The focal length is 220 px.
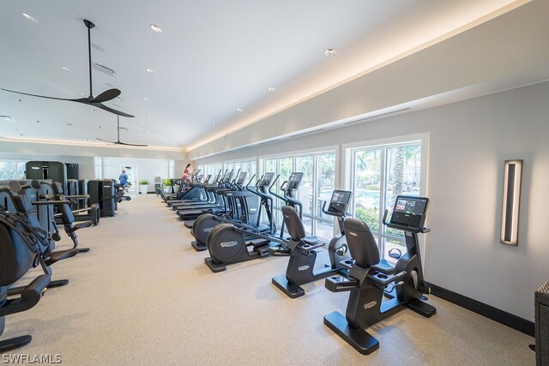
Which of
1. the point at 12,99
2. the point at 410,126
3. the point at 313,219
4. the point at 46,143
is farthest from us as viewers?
the point at 46,143

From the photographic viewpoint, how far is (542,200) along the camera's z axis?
86.4 inches

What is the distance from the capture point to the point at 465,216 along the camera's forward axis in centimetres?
274

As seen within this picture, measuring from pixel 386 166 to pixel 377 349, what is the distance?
271 centimetres

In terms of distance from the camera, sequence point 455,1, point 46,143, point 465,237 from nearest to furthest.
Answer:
point 455,1 < point 465,237 < point 46,143

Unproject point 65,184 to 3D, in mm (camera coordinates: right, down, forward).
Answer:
(-7143, 59, 7652)

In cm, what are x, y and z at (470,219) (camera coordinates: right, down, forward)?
(236, 44, 270)

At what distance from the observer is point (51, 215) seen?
4332 mm

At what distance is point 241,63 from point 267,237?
10.2 feet

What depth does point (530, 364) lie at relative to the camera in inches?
74.1

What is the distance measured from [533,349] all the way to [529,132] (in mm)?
2051

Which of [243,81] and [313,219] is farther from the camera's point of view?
[313,219]

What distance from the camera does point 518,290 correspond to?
2.35 meters

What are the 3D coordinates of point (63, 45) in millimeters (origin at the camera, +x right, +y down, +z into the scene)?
(-3876, -2516, 4102)

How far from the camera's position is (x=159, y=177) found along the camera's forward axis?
17.3m

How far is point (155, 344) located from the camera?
6.77 ft

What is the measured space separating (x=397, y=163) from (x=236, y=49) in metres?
3.14

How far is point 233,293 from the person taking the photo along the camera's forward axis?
295 cm

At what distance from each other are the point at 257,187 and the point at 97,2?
374 centimetres

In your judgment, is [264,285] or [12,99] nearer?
[264,285]

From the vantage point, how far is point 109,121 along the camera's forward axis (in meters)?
9.72

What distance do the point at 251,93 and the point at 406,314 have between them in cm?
475

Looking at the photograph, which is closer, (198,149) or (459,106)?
(459,106)
